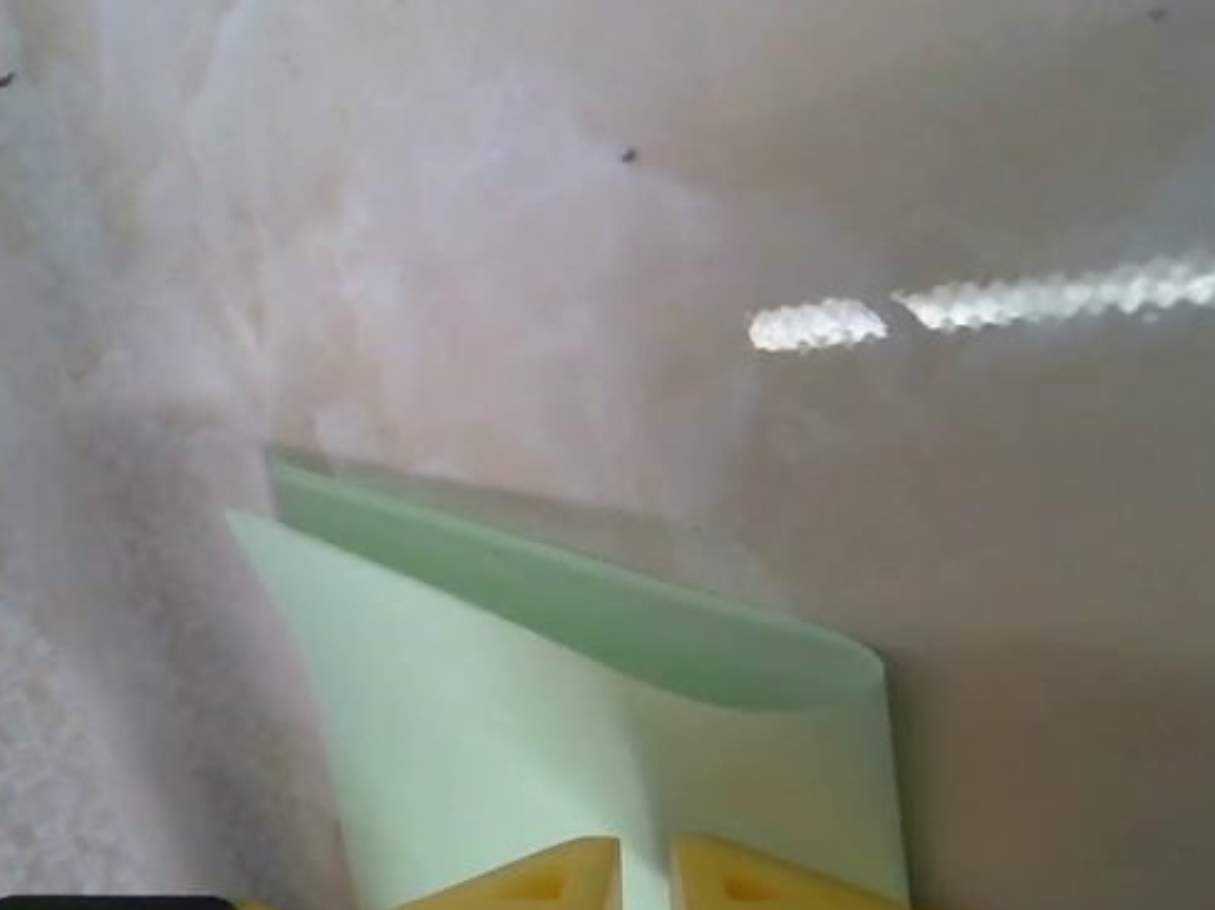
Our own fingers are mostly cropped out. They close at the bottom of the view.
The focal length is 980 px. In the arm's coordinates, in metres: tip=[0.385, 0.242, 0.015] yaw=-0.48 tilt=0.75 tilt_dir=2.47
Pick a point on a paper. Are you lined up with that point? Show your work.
Paper: at (524, 695)
Spot straight below the gripper: (651, 881)
Error right in the picture ≈ -0.016 m
Error up in the picture ≈ 0.015 m
Picture right, in the arm's axes = (cos(yaw), sin(yaw)) = (cos(-0.48), sin(-0.48)) = (0.887, -0.462)
Picture up, in the arm's axes = (-sin(yaw), cos(yaw)) = (0.462, 0.887)
Move = error right · picture right + error up · picture up = -0.016 · (0.887, -0.462) + 0.015 · (0.462, 0.887) = (-0.007, 0.021) m
Goal = tip + move = (0.385, 0.242) + (-0.007, 0.021) = (0.378, 0.263) m
Distance to move = √((-0.007)² + 0.021²) = 0.022 m
Lined up (within 0.02 m)? 0.022 ≥ 0.02, so no
